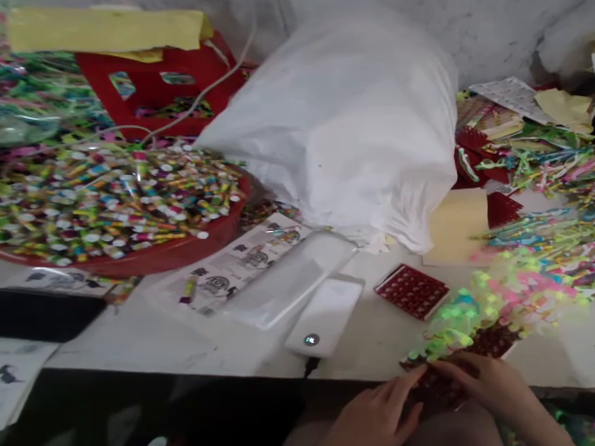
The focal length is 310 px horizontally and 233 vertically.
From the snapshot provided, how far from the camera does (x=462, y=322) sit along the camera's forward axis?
29.6 cm

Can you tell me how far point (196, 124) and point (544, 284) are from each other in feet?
3.096

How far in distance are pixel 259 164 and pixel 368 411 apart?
57.1cm

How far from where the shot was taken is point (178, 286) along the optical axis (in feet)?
1.929

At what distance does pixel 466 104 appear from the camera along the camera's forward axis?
0.944 meters

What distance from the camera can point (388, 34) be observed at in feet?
1.898

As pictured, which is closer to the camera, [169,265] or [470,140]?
[169,265]

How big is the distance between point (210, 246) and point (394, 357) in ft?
1.340

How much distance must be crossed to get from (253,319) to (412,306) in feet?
0.803

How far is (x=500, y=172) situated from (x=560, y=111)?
13.98 inches

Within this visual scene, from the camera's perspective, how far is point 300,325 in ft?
1.570

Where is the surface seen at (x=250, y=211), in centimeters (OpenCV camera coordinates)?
(-8.6, -3.3, 71.1)

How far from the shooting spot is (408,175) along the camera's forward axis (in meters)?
0.500

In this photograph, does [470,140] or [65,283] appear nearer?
[65,283]

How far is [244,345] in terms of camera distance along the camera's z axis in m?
0.491

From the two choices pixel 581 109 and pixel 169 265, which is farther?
pixel 581 109

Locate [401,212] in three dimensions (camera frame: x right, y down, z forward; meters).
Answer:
(0.161, -0.023, 0.466)

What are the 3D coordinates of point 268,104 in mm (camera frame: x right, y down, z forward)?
(-43, -269, 572)

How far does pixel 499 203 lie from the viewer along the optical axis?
64.4cm

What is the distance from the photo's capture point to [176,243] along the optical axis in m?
0.527

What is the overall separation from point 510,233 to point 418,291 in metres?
0.276
